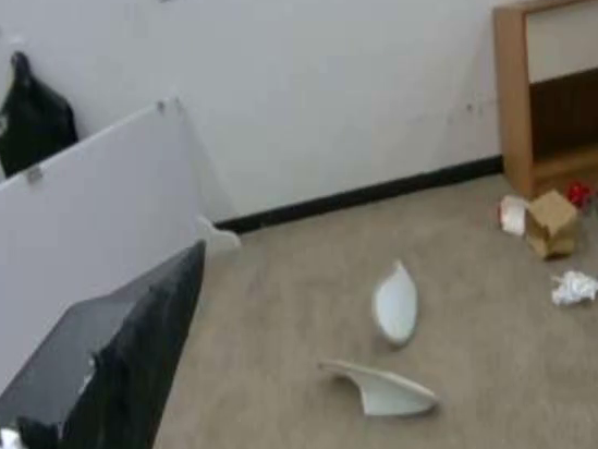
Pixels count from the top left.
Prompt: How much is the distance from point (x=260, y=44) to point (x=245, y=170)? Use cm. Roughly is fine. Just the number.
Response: 33

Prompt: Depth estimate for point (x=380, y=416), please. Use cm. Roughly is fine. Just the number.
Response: 95

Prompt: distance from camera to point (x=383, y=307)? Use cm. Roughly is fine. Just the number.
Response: 110

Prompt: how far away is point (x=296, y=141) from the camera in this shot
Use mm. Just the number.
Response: 1908

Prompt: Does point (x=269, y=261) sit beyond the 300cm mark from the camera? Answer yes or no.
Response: No

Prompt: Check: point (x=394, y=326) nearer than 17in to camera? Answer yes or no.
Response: No

